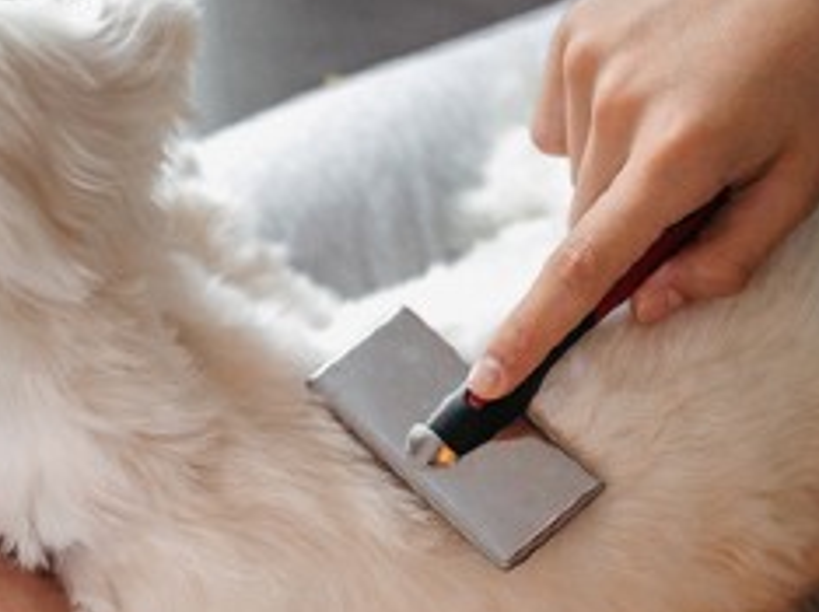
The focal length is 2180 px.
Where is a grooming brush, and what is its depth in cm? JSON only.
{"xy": [474, 428], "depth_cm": 63.7}
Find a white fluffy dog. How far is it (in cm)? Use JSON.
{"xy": [180, 351], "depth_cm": 66.5}
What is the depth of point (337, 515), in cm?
64.4
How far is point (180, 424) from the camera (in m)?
0.646
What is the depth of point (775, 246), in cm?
64.1
